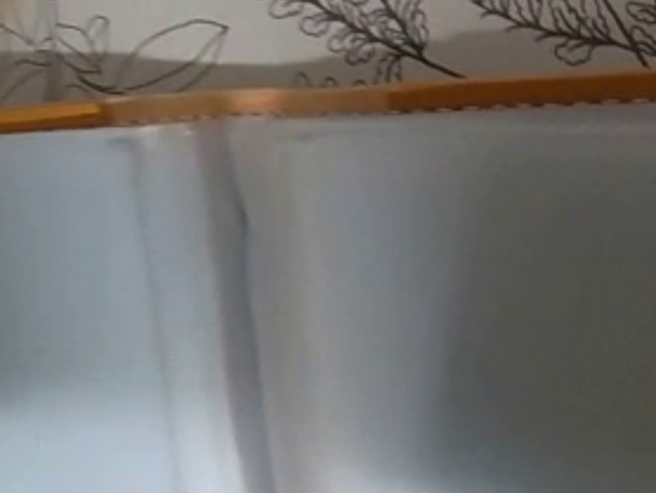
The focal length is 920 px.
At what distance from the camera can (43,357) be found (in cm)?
13.5

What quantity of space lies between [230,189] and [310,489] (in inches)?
1.51

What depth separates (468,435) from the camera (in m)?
0.10

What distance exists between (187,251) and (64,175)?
0.02 metres

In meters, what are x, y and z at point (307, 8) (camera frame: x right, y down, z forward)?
(-0.002, -0.029, 0.114)

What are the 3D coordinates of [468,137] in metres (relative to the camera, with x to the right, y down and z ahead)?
(0.014, -0.011, 0.091)

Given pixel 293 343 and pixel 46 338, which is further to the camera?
pixel 46 338

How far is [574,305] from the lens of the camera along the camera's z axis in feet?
0.29

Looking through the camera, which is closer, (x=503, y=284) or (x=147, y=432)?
(x=503, y=284)

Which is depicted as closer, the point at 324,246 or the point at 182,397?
the point at 324,246

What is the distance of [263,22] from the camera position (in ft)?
0.39

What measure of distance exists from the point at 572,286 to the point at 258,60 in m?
0.05

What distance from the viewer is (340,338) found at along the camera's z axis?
0.11 metres

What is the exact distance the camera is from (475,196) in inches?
3.59

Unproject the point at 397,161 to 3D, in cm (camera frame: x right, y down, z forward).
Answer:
(0.7, -0.9, 9.6)

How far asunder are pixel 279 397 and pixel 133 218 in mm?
30

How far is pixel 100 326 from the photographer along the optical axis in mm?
129

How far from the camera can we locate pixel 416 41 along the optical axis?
0.11 metres

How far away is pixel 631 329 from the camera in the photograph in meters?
0.09

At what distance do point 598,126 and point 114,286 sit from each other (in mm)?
70

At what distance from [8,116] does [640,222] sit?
87 millimetres
